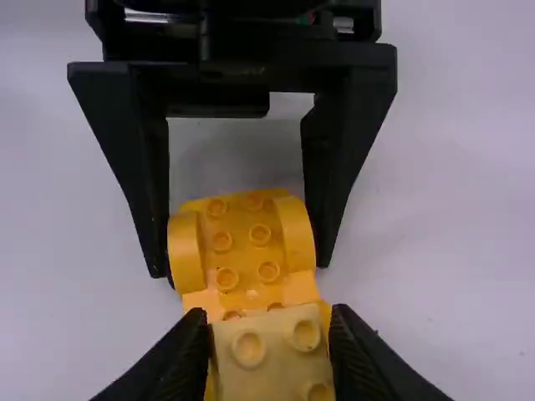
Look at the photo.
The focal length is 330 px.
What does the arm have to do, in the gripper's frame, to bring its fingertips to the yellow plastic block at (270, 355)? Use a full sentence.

Measured from the fingertips in the gripper frame, the yellow plastic block at (270, 355) lies 0.0 centimetres to the left, 0.9 centimetres down and 0.3 centimetres back.

